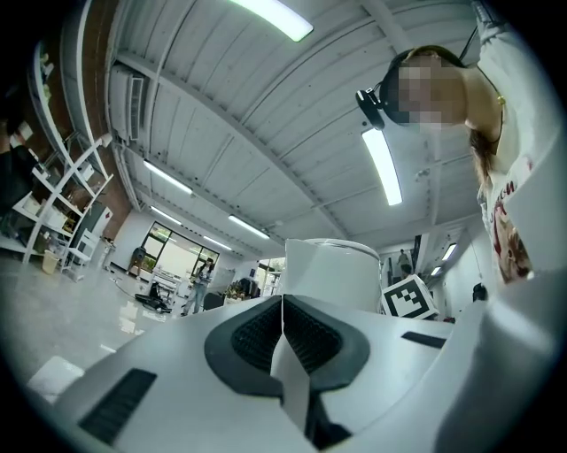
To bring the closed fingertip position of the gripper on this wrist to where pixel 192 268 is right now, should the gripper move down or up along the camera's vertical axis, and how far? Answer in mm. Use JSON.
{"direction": "down", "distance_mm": 1694}

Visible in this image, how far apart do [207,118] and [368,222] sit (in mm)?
3808

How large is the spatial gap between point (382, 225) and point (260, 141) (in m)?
3.246

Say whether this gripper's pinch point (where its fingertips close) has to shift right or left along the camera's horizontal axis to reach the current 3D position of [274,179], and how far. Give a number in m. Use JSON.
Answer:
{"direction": "left", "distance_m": 0.161}

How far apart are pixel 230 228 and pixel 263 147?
3.442 metres

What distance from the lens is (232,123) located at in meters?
1.466

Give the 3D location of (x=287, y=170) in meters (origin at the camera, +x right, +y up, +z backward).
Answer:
(0.084, 0.925, -2.071)

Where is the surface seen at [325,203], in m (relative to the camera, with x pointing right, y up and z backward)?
(0.820, 0.451, -2.433)

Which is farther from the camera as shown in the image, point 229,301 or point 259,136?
point 229,301

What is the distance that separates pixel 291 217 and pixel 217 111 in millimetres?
2546

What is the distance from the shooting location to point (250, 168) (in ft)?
7.508

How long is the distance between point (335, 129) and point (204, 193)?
10.055 feet

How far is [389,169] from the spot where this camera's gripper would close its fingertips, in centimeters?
187.0

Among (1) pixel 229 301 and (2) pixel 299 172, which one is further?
(1) pixel 229 301

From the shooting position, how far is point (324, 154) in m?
1.789

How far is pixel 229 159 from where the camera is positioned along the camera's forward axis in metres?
2.164

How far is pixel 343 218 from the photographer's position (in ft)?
9.584

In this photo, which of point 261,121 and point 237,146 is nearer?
point 261,121

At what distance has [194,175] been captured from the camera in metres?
2.609

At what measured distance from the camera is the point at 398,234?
8.586ft

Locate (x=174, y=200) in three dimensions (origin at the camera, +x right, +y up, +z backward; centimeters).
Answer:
(-351.2, 86.5, -362.2)

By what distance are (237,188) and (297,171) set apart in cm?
140.0

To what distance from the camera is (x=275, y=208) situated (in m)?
3.183

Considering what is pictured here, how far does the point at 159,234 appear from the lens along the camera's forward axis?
171.36 inches

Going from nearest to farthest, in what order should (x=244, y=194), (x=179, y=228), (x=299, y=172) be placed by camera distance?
1. (x=299, y=172)
2. (x=244, y=194)
3. (x=179, y=228)

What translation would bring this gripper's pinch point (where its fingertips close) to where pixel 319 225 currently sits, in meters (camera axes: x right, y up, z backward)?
(0.959, 0.093, -3.285)

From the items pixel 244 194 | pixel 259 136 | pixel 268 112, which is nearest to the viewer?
pixel 268 112
